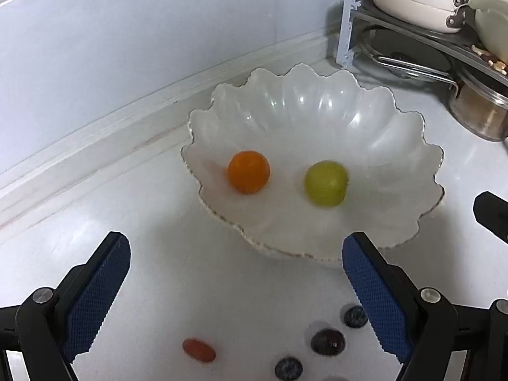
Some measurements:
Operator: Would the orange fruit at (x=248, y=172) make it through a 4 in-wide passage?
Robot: yes
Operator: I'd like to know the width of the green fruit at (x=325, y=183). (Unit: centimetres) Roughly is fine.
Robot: approximately 5 cm
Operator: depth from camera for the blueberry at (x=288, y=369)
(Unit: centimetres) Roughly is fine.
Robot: approximately 19 cm
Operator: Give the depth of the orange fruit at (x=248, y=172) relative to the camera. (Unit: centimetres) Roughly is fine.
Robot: approximately 30 cm
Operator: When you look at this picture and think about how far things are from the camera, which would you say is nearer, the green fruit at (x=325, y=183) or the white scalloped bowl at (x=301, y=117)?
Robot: the green fruit
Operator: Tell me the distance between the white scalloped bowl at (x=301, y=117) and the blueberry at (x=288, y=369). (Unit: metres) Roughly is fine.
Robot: approximately 0.30 m
